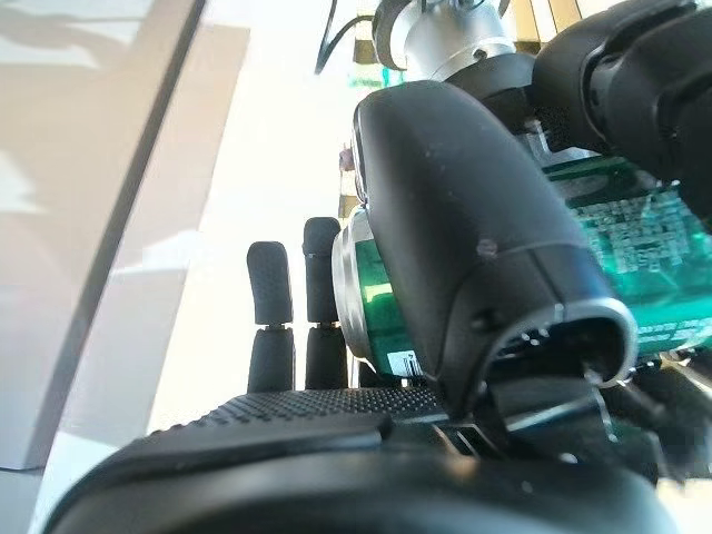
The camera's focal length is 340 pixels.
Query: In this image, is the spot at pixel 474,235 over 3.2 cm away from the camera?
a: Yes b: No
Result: a
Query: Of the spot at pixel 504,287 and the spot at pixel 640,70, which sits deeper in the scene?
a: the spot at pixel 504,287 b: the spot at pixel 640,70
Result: b
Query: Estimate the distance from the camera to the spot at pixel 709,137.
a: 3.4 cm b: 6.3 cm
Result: b
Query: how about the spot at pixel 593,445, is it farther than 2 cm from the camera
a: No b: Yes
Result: b
